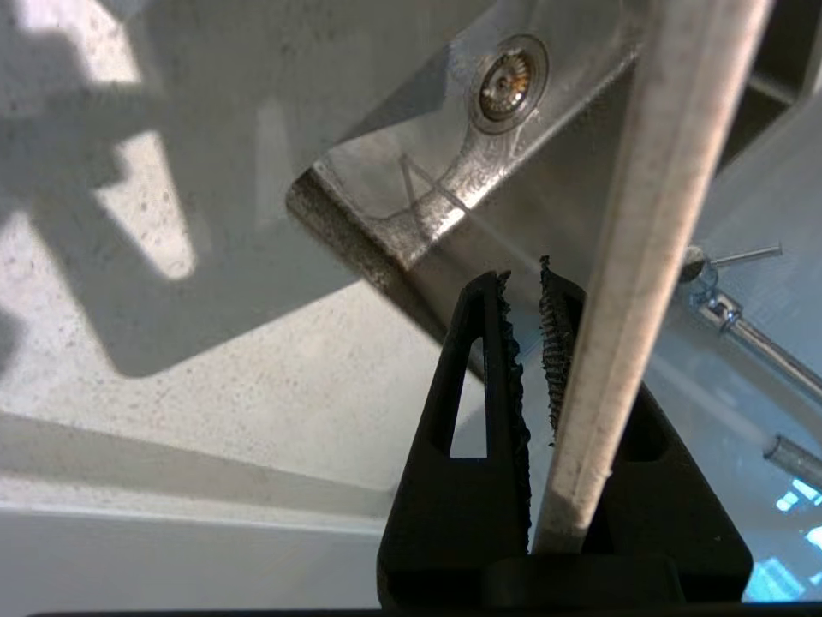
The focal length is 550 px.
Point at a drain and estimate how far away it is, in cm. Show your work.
Pixel: (509, 84)
Edges: (489, 132), (530, 36)
Size in pixels = sqrt((530 - 489)**2 + (132 - 36)**2) = 104 px
Actual size ~ 11.2 cm
Distance = focal length * actual size / size in pixels = 550 * 11.2 / 104 = 59.2 cm
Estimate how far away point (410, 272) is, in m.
0.701
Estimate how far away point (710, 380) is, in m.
0.653
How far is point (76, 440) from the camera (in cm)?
28.3
